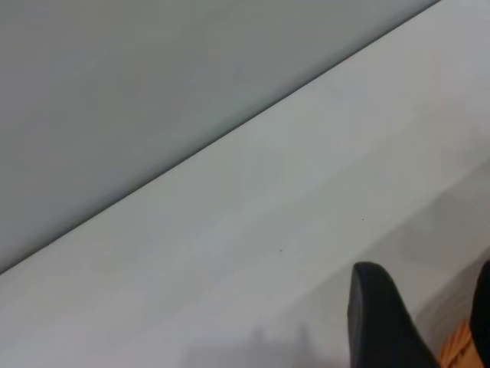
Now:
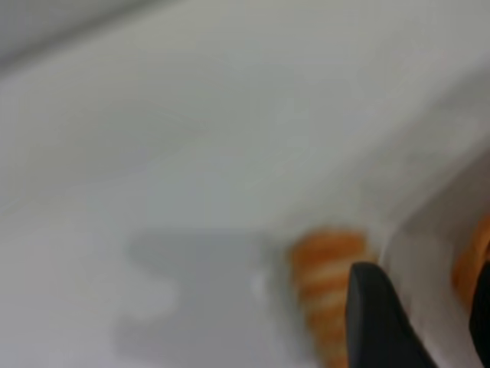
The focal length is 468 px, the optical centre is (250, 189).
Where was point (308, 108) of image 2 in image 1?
[294, 252]
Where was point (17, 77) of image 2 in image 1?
[39, 254]
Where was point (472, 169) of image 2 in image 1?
[455, 295]
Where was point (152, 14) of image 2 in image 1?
[152, 184]
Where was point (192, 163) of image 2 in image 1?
[193, 316]
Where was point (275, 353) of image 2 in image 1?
out of view
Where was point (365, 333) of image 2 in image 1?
on the gripper
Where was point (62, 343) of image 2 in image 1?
out of view
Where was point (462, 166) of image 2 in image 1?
[444, 293]
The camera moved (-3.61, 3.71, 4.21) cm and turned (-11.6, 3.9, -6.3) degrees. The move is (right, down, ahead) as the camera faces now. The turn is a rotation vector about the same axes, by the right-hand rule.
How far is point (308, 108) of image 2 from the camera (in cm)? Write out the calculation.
In image 1: (294, 252)
Lens distortion: small
Without the rotation = (294, 252) rotated by (11.6, -3.9, 6.3) degrees = (260, 160)
Parallax in y = 160 - 108 = 52 px
Pixels from centre = 160 - 189 = -29 px
Depth = (focal length * move down - pixels from centre * move ahead) / parallax = (468 * 3.71 - (-29) * 4.21) / 52 = (1736.28 - (-122.09)) / 52 = 1858.37 / 52 = 35.7 cm
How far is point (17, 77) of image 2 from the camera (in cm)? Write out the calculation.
In image 1: (39, 254)
Lens distortion: small
Without the rotation = (39, 254) rotated by (11.6, -3.9, 6.3) degrees = (-1, 133)
Parallax in y = 133 - 77 = 56 px
Pixels from centre = 133 - 189 = -56 px
Depth = (focal length * move down - pixels from centre * move ahead) / parallax = (468 * 3.71 - (-56) * 4.21) / 56 = (1736.28 - (-235.76)) / 56 = 1972.04 / 56 = 35.2 cm
